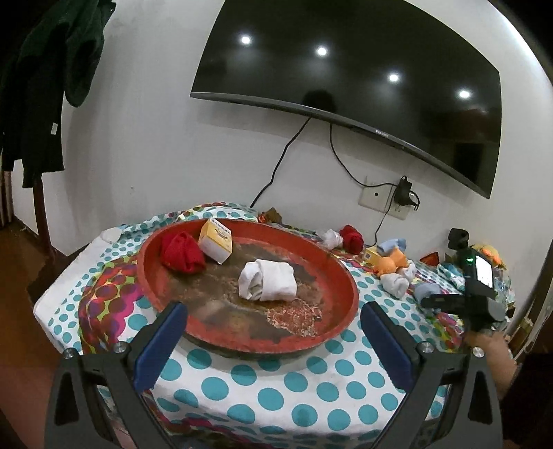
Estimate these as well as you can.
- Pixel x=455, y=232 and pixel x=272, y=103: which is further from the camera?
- pixel x=455, y=232
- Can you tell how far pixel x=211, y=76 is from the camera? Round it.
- 39 cm
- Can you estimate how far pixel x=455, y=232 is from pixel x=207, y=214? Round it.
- 77 cm
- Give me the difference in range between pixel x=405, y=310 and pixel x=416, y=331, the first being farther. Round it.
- 6 cm
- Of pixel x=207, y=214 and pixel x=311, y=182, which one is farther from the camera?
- pixel x=311, y=182
